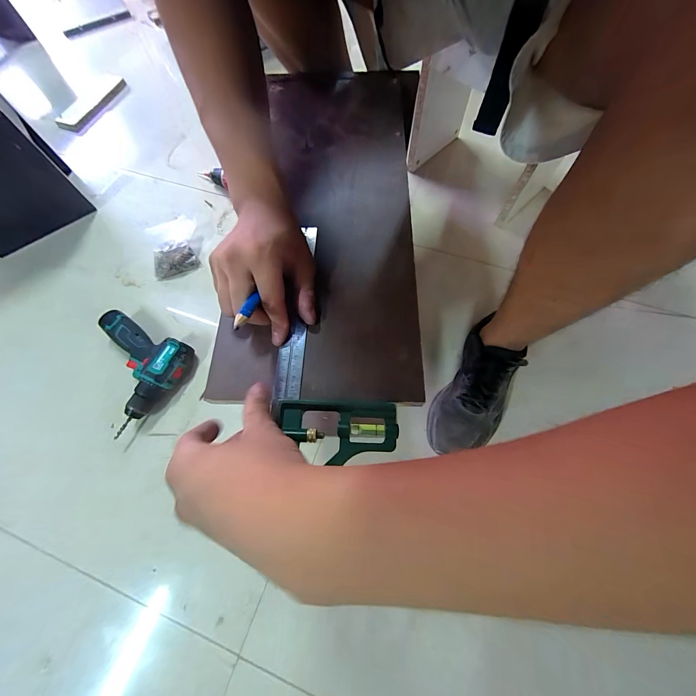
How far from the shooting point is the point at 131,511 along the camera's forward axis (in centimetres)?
50.0

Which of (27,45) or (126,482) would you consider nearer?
(126,482)

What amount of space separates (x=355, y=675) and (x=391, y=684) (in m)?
0.05

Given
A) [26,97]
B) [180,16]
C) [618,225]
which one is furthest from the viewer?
[26,97]

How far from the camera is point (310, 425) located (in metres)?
0.26

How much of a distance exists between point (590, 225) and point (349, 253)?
0.21 metres

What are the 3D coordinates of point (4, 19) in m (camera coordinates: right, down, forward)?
(-1.287, -1.232, 1.117)

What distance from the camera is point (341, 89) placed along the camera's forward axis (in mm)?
452

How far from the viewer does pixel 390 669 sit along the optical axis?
40.7 centimetres

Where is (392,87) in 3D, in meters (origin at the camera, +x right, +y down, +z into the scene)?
(0.065, -0.382, 0.436)

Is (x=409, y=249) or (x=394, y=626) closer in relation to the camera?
(x=409, y=249)

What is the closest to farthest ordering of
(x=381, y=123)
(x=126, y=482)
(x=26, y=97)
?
(x=381, y=123)
(x=126, y=482)
(x=26, y=97)

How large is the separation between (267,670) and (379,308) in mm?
526

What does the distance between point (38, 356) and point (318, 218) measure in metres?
0.73

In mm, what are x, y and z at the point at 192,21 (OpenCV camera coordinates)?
(-143, -299, 273)

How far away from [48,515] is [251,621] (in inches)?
15.39

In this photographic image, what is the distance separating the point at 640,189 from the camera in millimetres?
200

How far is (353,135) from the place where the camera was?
0.41 meters

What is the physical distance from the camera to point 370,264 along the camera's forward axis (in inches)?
12.78

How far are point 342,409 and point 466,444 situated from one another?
0.31m

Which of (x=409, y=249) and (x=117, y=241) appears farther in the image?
(x=117, y=241)

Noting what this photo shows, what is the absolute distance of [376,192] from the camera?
36.5 cm

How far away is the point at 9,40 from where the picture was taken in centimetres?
115.2
